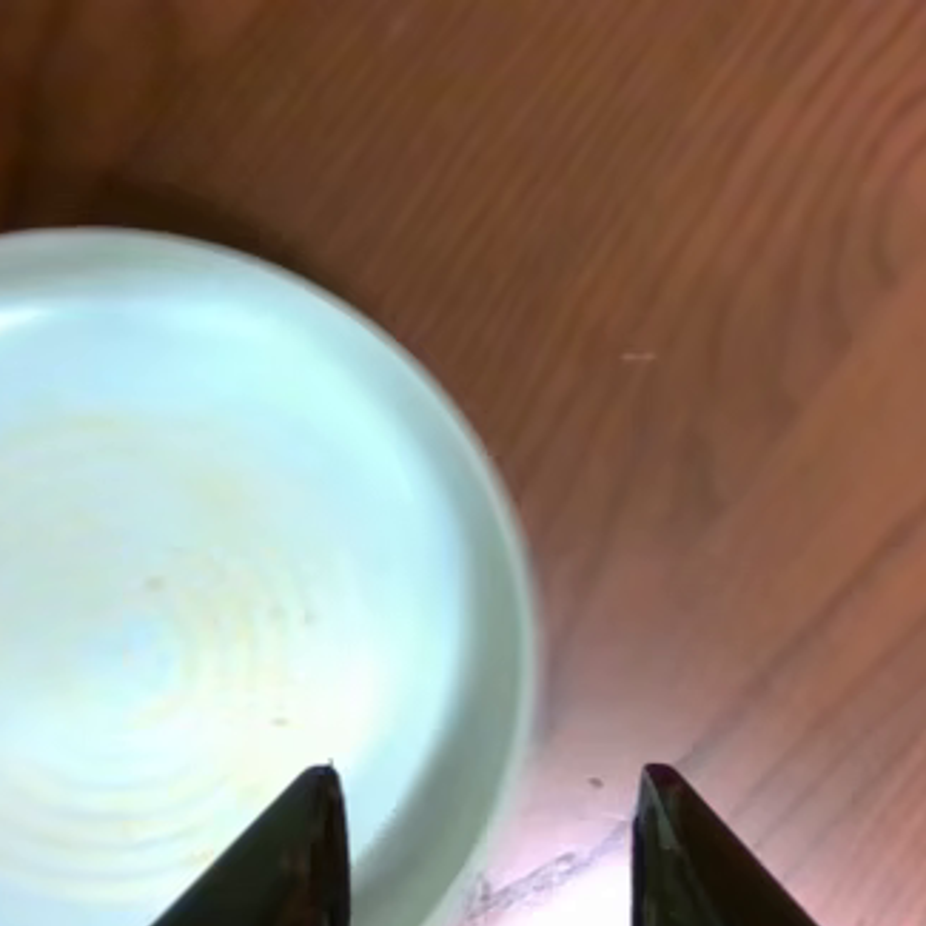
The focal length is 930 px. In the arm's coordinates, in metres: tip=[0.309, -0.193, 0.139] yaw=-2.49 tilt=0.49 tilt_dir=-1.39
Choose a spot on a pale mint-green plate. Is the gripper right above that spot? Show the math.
Pale mint-green plate: at (64, 628)
Where the gripper would land: (347, 645)
Error right in the picture ≈ -0.068 m
Error up in the picture ≈ 0.007 m
Picture right, in the arm's axes = (cos(yaw), sin(yaw)) = (cos(-2.49), sin(-2.49)) = (-0.795, -0.606)
Picture up, in the arm's axes = (-sin(yaw), cos(yaw)) = (0.606, -0.795)
Move = error right × picture right + error up × picture up = -0.068 × (-0.795, -0.606) + 0.007 × (0.606, -0.795) = (0.058, 0.036) m
New position = tip + move = (0.309, -0.193) + (0.058, 0.036) = (0.367, -0.157) m
Length of the move = √(0.058² + 0.036²) = 0.068 m
Lined up (within 0.02 m)? 0.068 ≥ 0.02, so no
